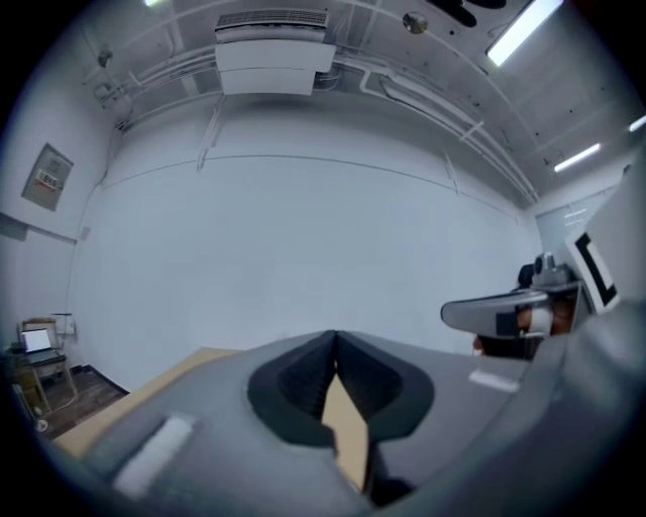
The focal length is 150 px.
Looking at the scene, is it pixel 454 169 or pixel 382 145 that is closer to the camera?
pixel 382 145

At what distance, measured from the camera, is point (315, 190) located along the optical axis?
3.345 feet

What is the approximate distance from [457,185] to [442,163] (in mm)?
333

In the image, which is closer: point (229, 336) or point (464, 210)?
point (229, 336)

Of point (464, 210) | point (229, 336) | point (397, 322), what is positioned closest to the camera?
point (229, 336)

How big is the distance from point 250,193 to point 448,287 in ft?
5.70

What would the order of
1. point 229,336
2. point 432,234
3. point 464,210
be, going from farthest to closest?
1. point 464,210
2. point 432,234
3. point 229,336

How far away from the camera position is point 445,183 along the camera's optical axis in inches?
53.14

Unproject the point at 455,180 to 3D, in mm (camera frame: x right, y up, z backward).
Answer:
(1560, 934, -1389)

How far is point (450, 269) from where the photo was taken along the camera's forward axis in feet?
3.77

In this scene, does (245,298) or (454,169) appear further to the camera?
(454,169)

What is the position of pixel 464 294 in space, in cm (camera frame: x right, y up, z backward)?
(133.0, -35.5, -114.3)

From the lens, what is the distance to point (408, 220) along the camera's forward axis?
1131 millimetres

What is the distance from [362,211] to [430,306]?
2.998ft

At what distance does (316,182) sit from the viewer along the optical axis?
103.1 cm

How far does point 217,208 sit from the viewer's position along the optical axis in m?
0.86

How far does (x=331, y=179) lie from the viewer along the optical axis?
1060mm

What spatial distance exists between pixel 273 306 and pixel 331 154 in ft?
3.96

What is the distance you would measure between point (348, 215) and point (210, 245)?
36.76 inches

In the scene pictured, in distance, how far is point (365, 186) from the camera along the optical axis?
1.11 m

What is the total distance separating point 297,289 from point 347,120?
5.501 feet

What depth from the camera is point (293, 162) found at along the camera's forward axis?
1.03 metres

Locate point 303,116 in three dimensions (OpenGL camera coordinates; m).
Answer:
(-0.222, 1.364, -1.151)
